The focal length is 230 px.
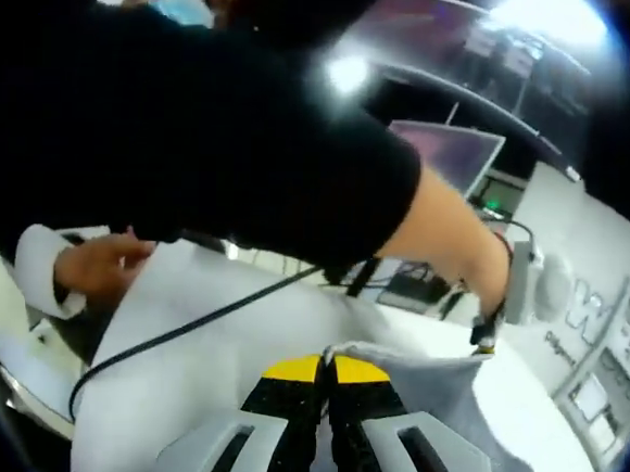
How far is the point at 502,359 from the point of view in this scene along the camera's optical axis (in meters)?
0.47

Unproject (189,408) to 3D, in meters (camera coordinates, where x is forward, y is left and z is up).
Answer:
(0.101, 0.083, -0.110)

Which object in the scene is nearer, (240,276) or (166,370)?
(166,370)

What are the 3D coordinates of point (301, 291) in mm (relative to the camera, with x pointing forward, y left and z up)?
(317, 19, -78)

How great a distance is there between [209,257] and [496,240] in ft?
1.03

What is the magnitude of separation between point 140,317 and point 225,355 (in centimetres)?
7.9

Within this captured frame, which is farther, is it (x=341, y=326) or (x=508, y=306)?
(x=341, y=326)

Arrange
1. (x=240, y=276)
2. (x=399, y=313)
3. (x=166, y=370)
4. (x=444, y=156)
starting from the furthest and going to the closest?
1. (x=399, y=313)
2. (x=444, y=156)
3. (x=240, y=276)
4. (x=166, y=370)

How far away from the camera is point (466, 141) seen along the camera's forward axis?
0.32 meters

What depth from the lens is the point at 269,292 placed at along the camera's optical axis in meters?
0.28

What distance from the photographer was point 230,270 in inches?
10.77

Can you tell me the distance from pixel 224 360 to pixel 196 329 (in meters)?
0.04

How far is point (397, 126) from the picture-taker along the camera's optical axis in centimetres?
52.6

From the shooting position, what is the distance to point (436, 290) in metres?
2.23

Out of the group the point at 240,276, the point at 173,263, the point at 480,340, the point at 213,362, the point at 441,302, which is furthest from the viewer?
the point at 441,302

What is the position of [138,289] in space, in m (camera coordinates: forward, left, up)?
(0.162, 0.162, -0.046)

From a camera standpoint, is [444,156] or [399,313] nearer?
[444,156]

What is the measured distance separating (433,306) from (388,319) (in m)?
2.38

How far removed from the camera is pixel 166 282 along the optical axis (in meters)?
0.19

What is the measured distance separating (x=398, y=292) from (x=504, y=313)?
2.12 m

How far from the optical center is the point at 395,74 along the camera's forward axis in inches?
15.25

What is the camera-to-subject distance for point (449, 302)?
7.351ft

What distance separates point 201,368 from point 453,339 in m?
0.53
